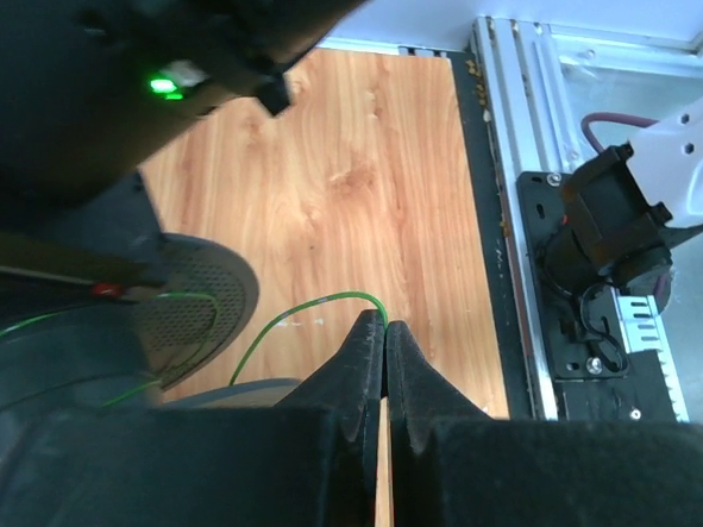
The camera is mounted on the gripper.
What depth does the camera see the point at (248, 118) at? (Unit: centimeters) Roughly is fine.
48cm.
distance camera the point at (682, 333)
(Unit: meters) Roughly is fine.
0.44m.
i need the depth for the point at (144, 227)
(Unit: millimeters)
136mm.
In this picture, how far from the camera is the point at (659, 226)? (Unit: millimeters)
300mm.
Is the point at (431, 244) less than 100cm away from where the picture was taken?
Yes.
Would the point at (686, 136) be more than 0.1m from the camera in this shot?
Yes.
